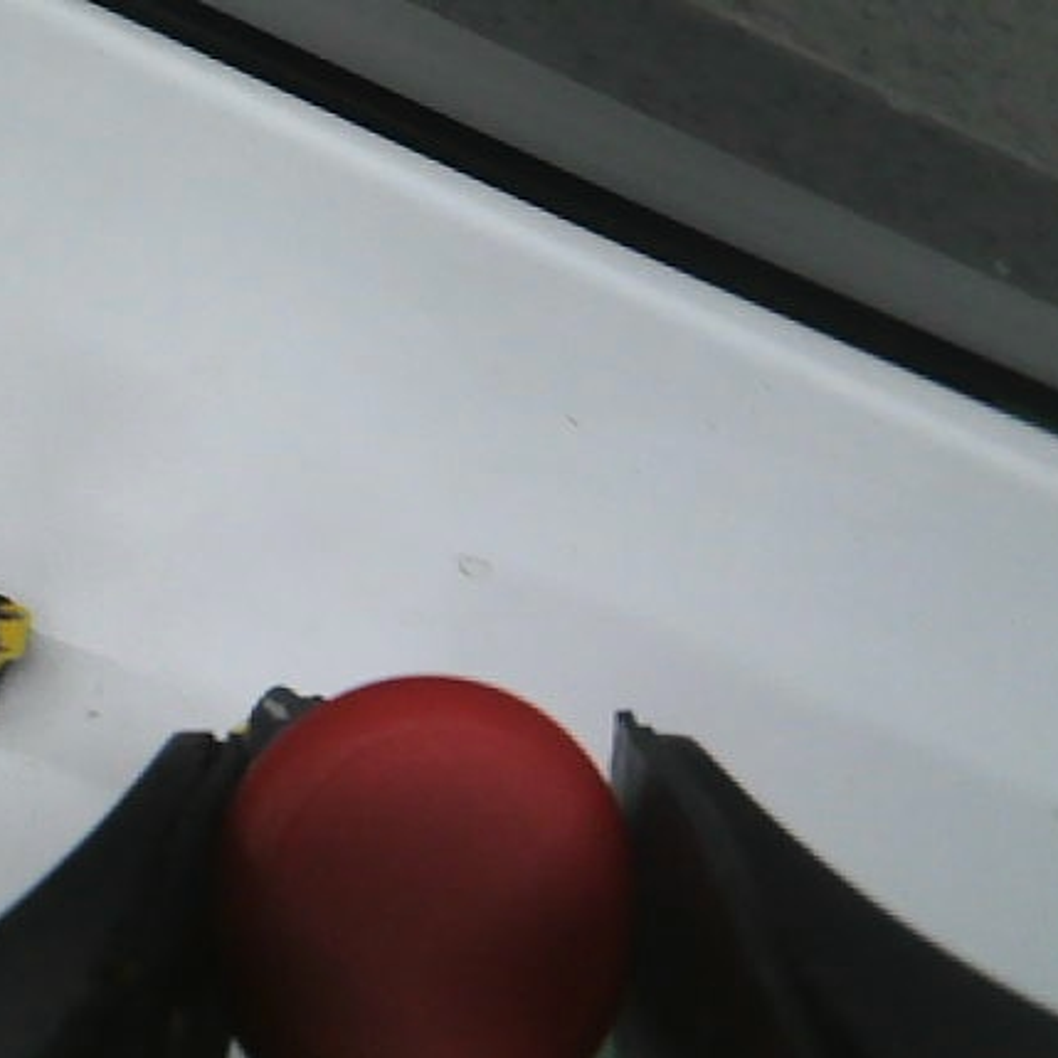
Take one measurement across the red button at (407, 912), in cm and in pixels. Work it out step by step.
Actual span ≈ 3.6 cm
Opposite edges: (220, 912), (630, 912)
Span in pixels = 630 - 220 = 410 px
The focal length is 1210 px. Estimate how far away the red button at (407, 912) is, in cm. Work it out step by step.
Depth = focal length · actual span / span in pixels = 1210 · 3.6 / 410 = 10.6 cm
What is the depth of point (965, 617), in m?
0.354
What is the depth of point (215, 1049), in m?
0.109
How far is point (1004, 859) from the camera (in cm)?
33.3
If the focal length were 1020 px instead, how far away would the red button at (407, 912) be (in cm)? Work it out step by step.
Depth = focal length · actual span / span in pixels = 1020 · 3.6 / 410 = 9.0 cm
